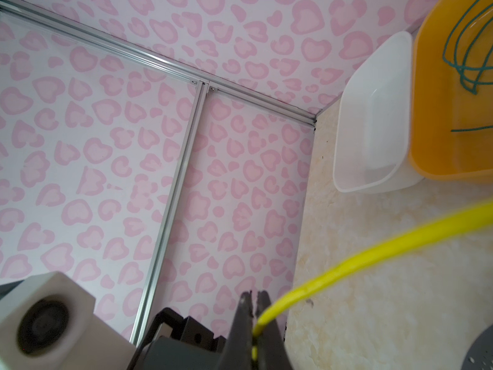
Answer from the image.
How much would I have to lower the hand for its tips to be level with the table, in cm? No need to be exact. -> 28cm.
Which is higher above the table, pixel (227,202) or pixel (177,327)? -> Pixel (177,327).
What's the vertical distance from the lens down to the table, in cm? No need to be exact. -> 31cm.
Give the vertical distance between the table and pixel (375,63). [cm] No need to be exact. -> 5cm.
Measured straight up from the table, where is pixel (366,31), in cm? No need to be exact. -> 6cm.
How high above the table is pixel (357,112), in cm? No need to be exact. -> 3cm.
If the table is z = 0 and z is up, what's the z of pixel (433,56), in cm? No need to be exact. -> 4cm.
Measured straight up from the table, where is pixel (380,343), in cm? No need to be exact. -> 0cm.
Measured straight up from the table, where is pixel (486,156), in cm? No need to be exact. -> 0cm.
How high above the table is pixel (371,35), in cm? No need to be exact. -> 4cm.
